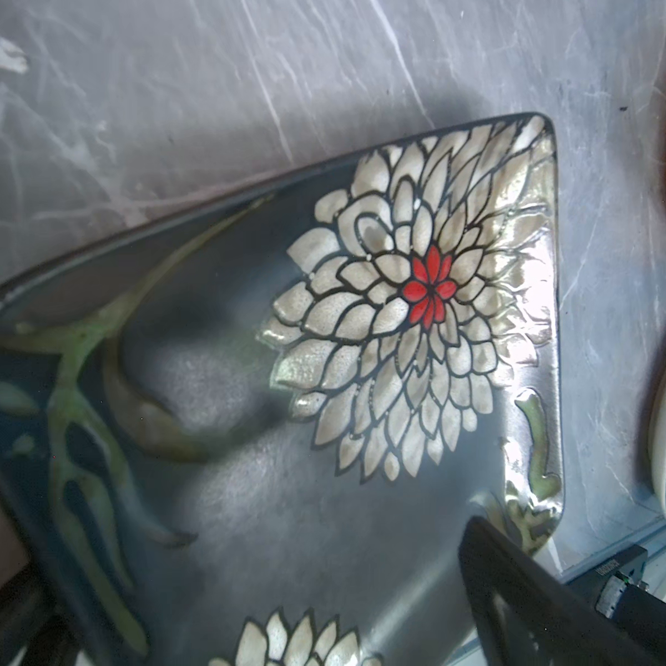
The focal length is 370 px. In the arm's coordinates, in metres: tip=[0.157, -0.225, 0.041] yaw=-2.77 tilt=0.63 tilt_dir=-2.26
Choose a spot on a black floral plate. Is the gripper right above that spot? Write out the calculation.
Black floral plate: at (250, 398)
Where the gripper would land: (239, 495)
Gap right in the picture ~ 0.004 m
Gap up in the picture ~ 0.027 m
Picture right, in the arm's axes = (cos(yaw), sin(yaw)) = (cos(-2.77), sin(-2.77)) = (-0.932, -0.363)
Picture up, in the arm's axes = (-sin(yaw), cos(yaw)) = (0.363, -0.932)
Move = gap right * picture right + gap up * picture up = 0.004 * (-0.932, -0.363) + 0.027 * (0.363, -0.932) = (0.006, -0.027) m
Goal = tip + move = (0.157, -0.225) + (0.006, -0.027) = (0.163, -0.252) m
Distance to move = sqrt(0.006**2 + (-0.027)**2) = 0.028 m
Lined up (within 0.02 m)? 0.028 >= 0.02, so no
